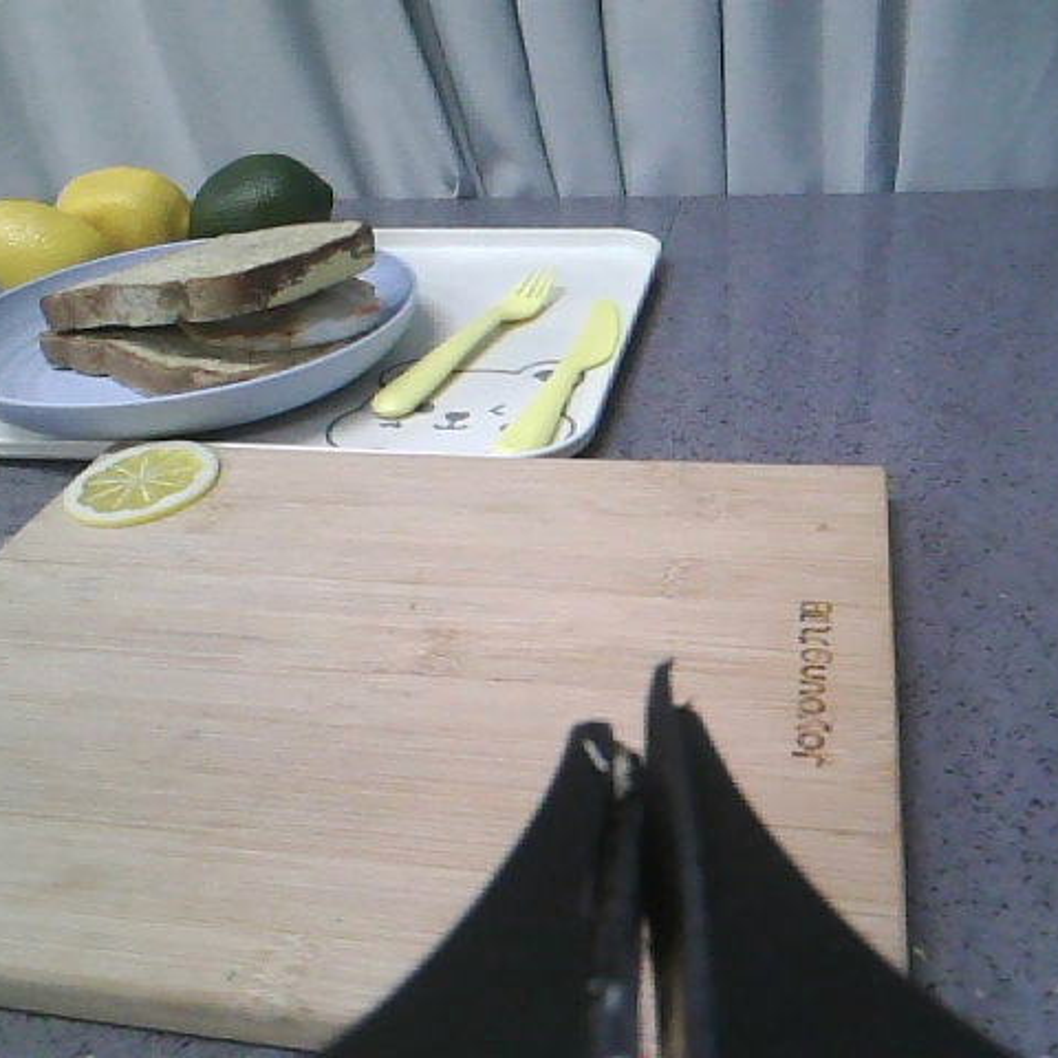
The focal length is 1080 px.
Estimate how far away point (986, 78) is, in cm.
66.8
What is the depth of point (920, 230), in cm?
65.9
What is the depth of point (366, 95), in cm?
75.6
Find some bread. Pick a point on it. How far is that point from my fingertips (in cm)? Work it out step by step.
Where the fingertips would meet: at (646, 801), depth ≈ 11.7 cm
Bread: at (241, 274), depth ≈ 46.8 cm
Ahead = object depth − fingertip depth = 46.8 − 11.7 = 35.1 cm
Right of the fingertips ≈ -16.5 cm
Down from the fingertips ≈ -13.0 cm
Total distance = √(ahead² + right² + down²) = √(35.1² + (-16.5)² + (-13.0)²) = 40.9 cm
